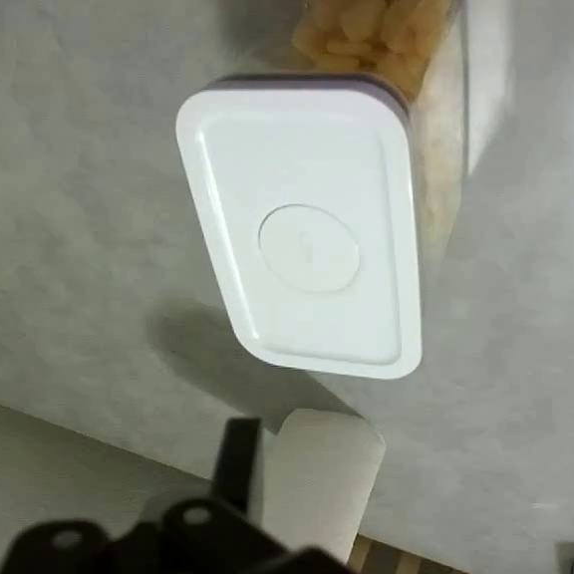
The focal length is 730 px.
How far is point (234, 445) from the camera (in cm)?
13.9
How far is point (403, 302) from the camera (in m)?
0.354
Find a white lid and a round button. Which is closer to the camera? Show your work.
White lid: at (291, 143), depth ≈ 31.0 cm
Round button: at (309, 247), depth ≈ 34.7 cm
Compare the depths: 31.0 < 34.7
Closer: white lid
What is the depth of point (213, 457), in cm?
83.5
